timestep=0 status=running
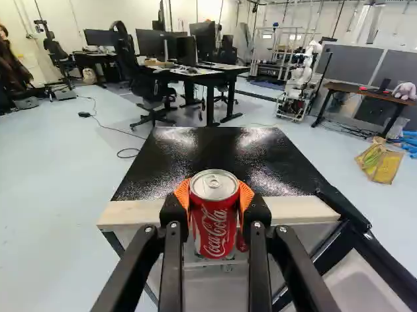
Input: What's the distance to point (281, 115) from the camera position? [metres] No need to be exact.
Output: 2.9
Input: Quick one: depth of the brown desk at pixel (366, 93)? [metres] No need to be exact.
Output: 2.1
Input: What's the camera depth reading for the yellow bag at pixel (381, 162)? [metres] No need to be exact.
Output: 1.5
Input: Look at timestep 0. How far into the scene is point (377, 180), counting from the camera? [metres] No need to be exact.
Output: 1.5
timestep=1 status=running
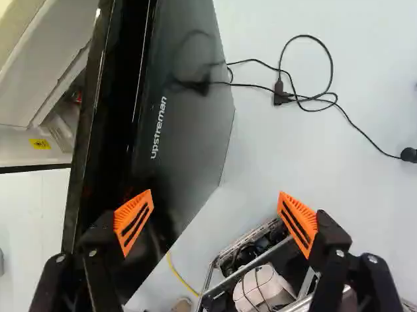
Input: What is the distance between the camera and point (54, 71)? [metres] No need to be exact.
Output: 0.3
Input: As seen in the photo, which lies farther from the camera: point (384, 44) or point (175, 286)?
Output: point (175, 286)
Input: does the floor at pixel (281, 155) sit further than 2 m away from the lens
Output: no
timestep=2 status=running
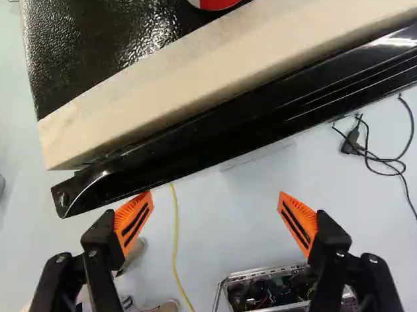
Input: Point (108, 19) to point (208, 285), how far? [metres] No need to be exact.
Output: 1.2
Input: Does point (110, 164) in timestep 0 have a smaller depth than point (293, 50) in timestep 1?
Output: no
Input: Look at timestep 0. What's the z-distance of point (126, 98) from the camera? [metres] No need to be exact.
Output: 3.6
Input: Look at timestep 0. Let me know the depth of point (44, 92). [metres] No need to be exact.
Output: 3.4
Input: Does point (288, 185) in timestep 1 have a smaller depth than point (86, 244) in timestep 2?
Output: no
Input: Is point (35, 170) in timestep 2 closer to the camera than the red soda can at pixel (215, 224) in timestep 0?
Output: no
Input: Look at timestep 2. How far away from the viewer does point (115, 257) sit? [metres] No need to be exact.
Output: 0.1
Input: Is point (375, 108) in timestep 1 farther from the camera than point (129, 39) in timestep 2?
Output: yes
